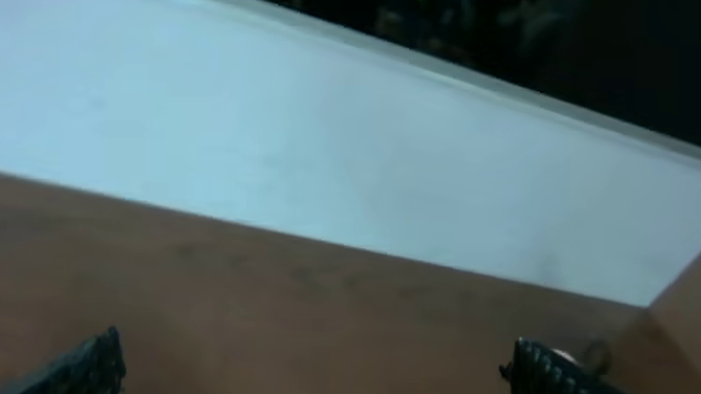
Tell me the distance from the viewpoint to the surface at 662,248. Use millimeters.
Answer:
1019
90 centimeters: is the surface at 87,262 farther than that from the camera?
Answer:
nope
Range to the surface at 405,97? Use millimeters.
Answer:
726
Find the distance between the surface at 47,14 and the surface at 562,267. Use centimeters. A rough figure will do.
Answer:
107
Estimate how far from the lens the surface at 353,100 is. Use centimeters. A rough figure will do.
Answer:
71
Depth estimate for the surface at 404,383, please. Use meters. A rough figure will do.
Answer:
0.65
